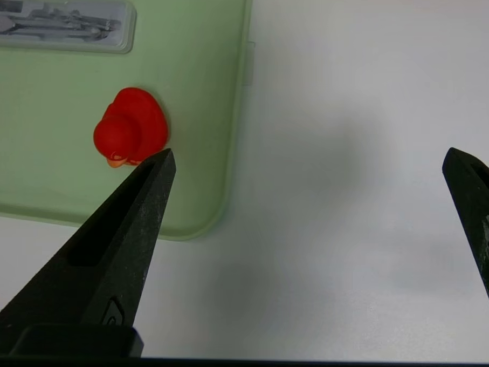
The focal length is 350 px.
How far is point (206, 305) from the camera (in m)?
0.235
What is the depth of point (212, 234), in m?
0.237
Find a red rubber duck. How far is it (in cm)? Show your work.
Pixel: (132, 133)
Endpoints: (97, 149), (160, 107)
Size in the image = sqrt((160 - 97)^2 + (149 - 107)^2) = 76 px
Physical size: about 4.7 cm
Distance from the camera = focal length * physical size / size in the image = 350 * 4.7 / 76 = 21.6 cm
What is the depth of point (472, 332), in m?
0.212
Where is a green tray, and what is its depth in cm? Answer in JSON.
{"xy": [19, 168], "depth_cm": 25.9}
